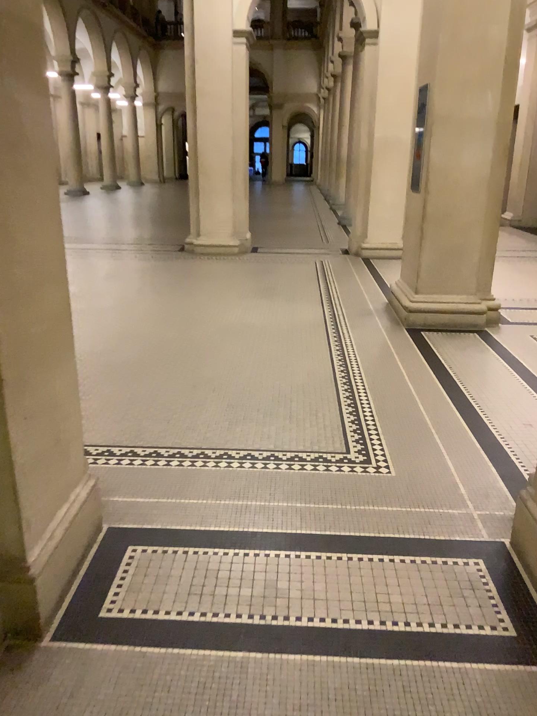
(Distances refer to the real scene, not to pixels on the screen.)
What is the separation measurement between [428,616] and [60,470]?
136 cm

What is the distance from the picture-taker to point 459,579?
2186 millimetres

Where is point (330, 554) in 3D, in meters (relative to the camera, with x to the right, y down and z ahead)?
(0.24, 0.76, 2.32)

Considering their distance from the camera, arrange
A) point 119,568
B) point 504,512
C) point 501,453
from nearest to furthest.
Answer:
point 119,568, point 504,512, point 501,453

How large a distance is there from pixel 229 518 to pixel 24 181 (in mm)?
1545

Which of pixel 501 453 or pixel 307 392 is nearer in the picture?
pixel 501 453

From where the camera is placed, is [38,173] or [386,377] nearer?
[38,173]

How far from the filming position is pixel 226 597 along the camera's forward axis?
2096mm

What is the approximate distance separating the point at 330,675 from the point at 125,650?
63cm

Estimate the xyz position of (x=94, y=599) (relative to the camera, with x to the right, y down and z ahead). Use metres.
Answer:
(-0.60, 0.83, 2.06)

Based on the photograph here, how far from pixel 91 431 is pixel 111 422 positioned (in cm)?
14

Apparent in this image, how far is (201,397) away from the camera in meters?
3.79

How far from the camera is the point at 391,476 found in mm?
2900

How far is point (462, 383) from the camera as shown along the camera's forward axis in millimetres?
4067

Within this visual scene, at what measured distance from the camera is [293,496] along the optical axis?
8.93 feet

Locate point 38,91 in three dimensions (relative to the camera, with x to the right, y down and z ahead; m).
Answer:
(-0.69, -0.80, 1.78)

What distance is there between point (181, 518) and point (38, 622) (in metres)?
0.75

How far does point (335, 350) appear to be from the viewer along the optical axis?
4.66 m

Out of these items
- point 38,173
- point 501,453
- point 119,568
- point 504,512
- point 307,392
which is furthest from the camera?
point 307,392

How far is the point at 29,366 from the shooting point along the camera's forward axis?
183 cm

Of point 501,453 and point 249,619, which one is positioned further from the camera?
point 501,453

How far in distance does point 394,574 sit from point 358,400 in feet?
5.39

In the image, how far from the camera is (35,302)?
72.9 inches
